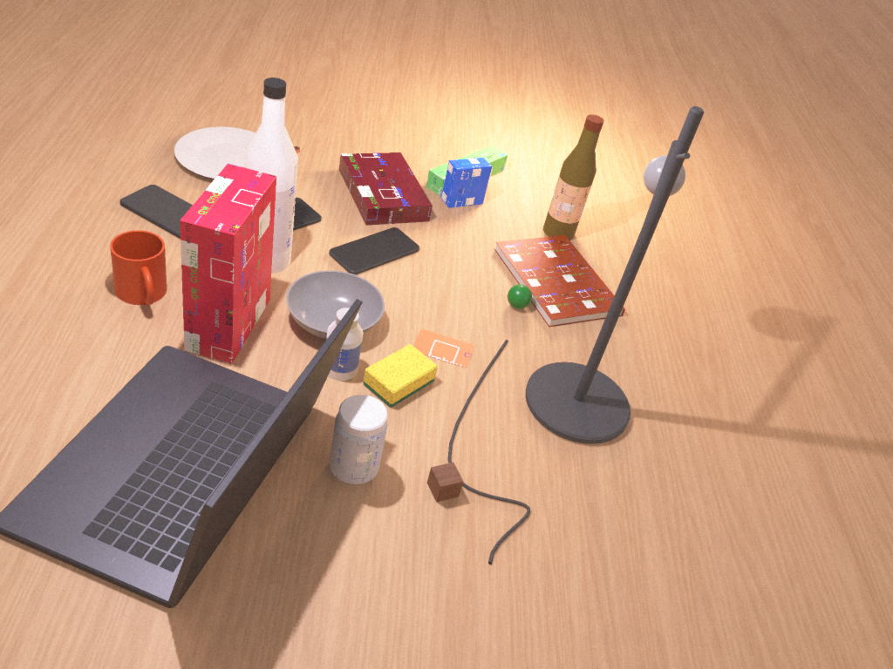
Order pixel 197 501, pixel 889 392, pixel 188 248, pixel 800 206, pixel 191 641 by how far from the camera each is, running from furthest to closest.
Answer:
pixel 800 206
pixel 889 392
pixel 188 248
pixel 197 501
pixel 191 641

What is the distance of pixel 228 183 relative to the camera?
1.084 metres

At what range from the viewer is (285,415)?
86.7 cm

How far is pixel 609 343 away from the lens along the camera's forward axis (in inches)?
52.29

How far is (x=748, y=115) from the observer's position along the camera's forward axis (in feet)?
6.938

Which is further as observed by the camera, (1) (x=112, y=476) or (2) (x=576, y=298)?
(2) (x=576, y=298)

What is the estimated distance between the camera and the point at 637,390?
1.256 meters

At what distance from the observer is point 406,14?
2.206 metres

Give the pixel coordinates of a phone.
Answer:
(373,250)

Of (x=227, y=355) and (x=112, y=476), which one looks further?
(x=227, y=355)

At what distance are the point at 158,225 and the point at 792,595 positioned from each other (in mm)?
1063

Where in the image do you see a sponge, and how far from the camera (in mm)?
[399, 375], 1143 mm

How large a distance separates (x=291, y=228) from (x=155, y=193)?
0.923 feet

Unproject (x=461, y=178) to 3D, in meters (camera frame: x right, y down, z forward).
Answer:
(0.027, -0.282, 1.504)

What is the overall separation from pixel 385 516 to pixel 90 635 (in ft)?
1.117

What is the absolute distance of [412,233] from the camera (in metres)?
1.458

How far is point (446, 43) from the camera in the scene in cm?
210.6

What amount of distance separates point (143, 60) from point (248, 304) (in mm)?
885

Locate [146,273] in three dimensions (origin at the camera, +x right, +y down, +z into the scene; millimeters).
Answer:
(-413, -83, 1147)
